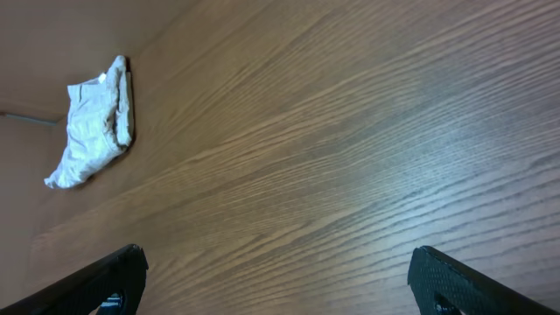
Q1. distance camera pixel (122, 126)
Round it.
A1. Approx. 62 centimeters.

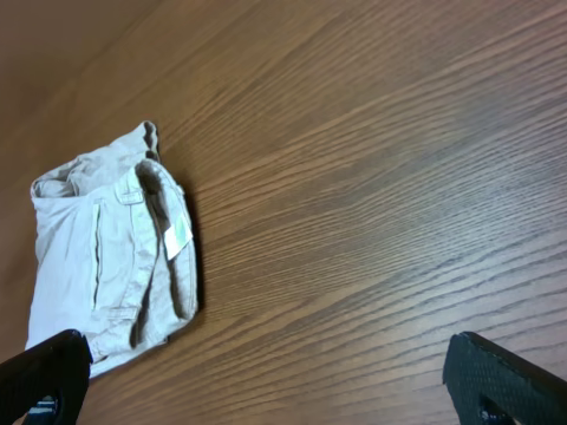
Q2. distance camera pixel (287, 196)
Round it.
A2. Approx. 39 centimeters.

